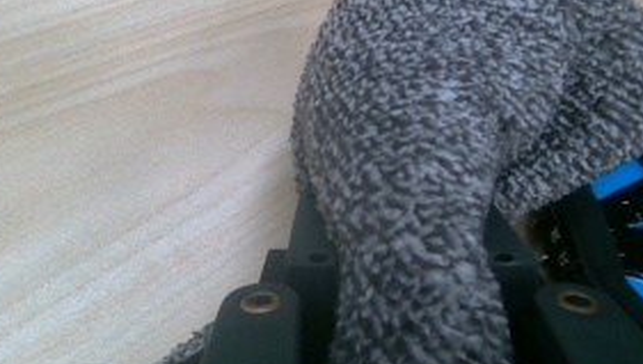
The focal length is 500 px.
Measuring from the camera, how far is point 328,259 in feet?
0.255

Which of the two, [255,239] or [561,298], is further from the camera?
[255,239]

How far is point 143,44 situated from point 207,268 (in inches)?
2.75

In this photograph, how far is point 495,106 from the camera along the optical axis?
0.264 feet

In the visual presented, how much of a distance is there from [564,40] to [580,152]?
0.022 m

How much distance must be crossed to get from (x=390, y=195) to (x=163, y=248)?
7.4 cm

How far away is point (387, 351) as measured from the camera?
0.064m

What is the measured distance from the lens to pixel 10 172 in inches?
4.89

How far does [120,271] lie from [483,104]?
92mm

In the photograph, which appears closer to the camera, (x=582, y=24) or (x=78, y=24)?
(x=582, y=24)

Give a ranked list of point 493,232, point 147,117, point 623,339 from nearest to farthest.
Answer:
1. point 623,339
2. point 493,232
3. point 147,117

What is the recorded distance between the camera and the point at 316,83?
0.090 metres

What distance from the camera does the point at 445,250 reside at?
0.068m

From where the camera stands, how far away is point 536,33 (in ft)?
0.272

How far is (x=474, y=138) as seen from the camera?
77 millimetres

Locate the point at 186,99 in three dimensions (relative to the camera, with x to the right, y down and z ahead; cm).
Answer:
(-3.9, -2.4, 14.5)

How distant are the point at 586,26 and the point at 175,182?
102 millimetres

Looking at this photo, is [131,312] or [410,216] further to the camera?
[131,312]

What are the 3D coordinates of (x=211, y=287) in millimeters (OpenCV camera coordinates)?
(-27, 26, 125)

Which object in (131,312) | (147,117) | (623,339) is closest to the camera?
(623,339)

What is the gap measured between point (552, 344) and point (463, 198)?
0.92 inches

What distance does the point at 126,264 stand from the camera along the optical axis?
12.2cm

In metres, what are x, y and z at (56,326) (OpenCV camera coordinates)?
(-0.060, 0.033, 0.113)
